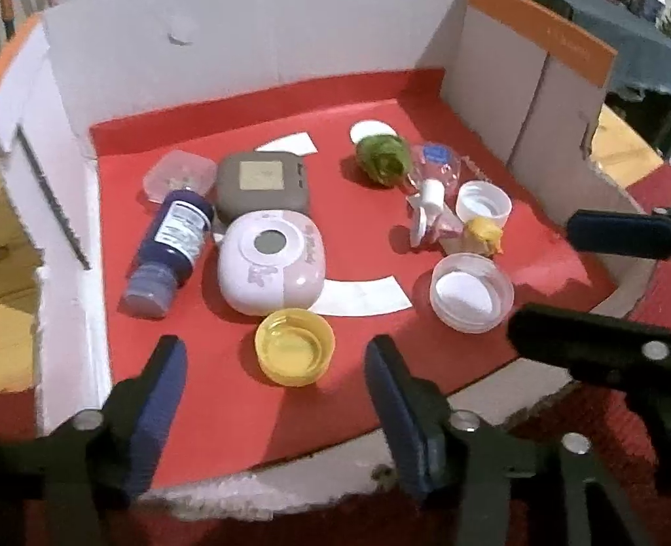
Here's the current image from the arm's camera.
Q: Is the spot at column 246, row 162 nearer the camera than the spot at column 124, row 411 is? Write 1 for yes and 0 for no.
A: 0
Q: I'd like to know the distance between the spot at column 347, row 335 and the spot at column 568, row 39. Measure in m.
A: approx. 0.201 m
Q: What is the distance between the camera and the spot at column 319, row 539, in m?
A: approx. 0.125 m
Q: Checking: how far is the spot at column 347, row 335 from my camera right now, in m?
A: approx. 0.171 m
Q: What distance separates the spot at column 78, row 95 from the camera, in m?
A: approx. 0.176 m
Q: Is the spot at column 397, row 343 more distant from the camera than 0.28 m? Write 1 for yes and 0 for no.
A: 0
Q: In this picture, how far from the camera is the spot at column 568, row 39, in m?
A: approx. 0.171 m
